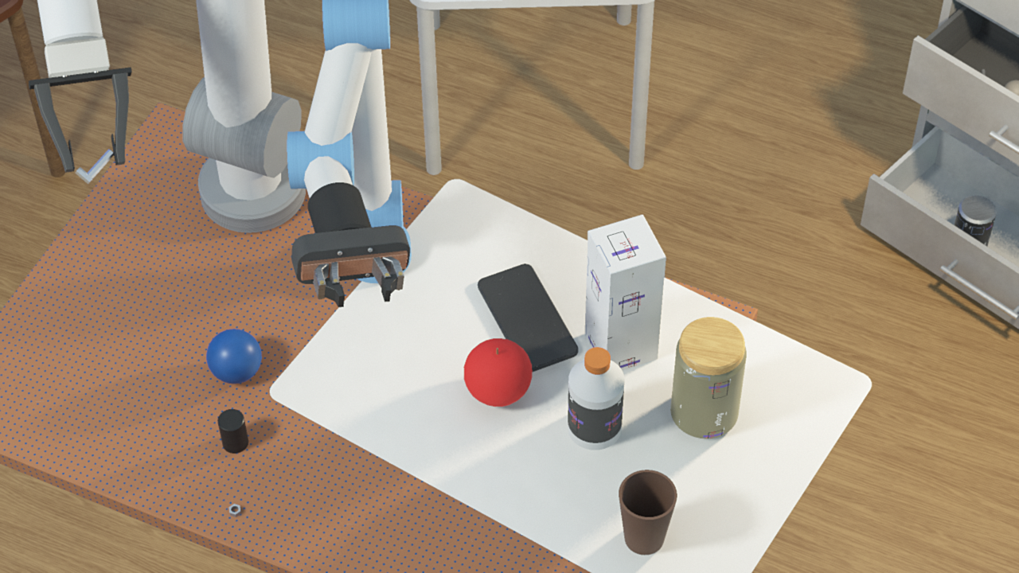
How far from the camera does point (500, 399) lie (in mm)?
2469

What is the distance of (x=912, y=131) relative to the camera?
3949mm

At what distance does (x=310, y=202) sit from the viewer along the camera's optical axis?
7.666 feet

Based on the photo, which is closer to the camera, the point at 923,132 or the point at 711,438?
the point at 711,438

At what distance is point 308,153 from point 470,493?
43.9cm

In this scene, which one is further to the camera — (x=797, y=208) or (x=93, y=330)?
(x=797, y=208)

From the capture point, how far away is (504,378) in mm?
2457

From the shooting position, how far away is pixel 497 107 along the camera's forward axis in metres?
3.998

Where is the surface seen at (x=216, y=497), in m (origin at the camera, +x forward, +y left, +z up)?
(2.436, 0.344, -0.248)

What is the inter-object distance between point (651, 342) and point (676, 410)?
9.9 cm

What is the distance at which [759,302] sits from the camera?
3701 mm

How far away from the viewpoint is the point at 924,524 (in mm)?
3417

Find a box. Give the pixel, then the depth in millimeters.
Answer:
[625,291], 2417 millimeters

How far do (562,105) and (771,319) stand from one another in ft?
2.074

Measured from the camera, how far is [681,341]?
7.840 feet

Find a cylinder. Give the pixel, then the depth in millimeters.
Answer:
(232, 430), 2435 millimeters

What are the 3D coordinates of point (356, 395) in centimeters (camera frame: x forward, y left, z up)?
(252.3, 18.6, -13.3)

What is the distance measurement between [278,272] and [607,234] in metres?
0.469
